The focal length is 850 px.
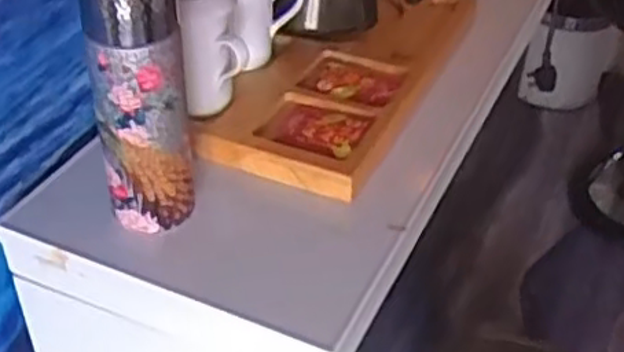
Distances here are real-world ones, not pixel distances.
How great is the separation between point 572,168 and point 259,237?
1123 millimetres

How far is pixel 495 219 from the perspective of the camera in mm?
1632

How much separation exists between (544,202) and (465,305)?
31.9cm

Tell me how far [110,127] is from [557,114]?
54.49 inches

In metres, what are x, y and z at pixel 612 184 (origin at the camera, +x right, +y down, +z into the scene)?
(0.586, 0.018, 1.650)

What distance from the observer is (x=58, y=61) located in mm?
714

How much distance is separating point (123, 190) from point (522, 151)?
126.0 cm

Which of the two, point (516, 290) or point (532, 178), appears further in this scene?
point (532, 178)

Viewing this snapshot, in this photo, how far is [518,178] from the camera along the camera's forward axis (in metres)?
1.726

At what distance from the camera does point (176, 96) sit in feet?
2.008

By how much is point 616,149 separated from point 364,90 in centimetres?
99.6

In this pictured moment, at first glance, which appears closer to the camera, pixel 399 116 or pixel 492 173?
pixel 399 116

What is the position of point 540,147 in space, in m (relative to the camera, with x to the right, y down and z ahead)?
(0.478, -0.059, 1.770)

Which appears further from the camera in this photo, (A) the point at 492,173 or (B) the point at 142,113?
(A) the point at 492,173

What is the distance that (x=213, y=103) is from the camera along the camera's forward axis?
753 mm

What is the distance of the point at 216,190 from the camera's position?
2.463 ft

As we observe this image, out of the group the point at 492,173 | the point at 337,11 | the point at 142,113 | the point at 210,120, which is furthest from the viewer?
the point at 492,173

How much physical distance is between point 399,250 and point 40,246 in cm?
28.3

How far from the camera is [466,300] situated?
1.495m

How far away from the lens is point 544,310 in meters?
1.471

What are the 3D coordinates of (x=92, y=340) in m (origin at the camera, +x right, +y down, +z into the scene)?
(-0.196, 0.147, 0.753)

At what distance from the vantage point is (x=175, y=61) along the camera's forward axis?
1.961 feet

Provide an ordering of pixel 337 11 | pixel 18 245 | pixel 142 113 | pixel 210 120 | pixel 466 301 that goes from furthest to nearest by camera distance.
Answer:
pixel 466 301 > pixel 337 11 > pixel 210 120 > pixel 18 245 > pixel 142 113
